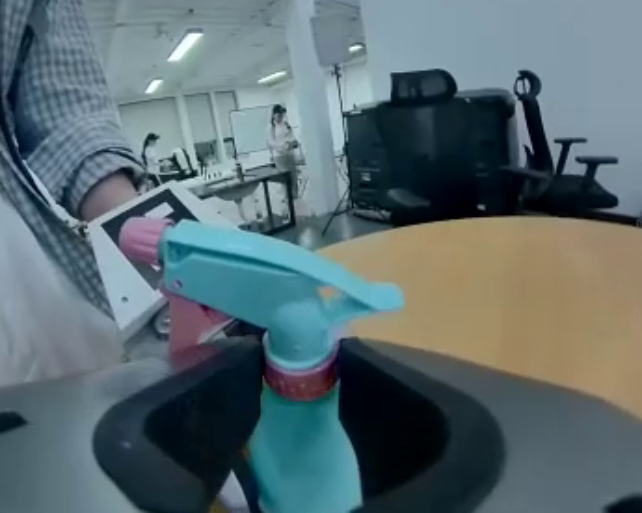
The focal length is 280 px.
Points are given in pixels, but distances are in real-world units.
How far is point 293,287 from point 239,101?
5.194 metres

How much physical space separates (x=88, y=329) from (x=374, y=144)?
103.18 inches

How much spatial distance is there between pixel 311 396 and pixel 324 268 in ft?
0.174

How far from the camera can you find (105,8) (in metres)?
1.680

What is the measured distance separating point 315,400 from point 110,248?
0.124 m

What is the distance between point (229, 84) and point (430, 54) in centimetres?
348.5

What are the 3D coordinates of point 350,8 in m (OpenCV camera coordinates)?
(0.479, -3.308, 2.878)

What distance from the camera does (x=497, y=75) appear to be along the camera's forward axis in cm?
187.8

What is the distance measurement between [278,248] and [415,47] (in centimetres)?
319.2

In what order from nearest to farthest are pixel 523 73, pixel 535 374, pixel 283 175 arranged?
pixel 535 374, pixel 523 73, pixel 283 175

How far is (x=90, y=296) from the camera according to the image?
0.218 m

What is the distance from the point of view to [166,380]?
7.3 cm

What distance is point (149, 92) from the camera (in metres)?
3.714

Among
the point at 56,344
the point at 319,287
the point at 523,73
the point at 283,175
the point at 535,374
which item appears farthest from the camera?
the point at 283,175

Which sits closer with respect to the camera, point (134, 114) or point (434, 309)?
point (434, 309)

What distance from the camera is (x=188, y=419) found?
0.075 m

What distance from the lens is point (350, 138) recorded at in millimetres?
2684

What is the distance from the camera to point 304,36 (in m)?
2.376

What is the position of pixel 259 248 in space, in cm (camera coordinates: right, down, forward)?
(-2.2, -0.3, 10.0)

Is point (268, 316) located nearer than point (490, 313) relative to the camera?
Yes

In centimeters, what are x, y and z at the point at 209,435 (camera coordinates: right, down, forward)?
(-3.5, 6.1, 8.4)

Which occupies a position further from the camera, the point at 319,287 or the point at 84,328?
the point at 84,328

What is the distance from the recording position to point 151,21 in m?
2.288
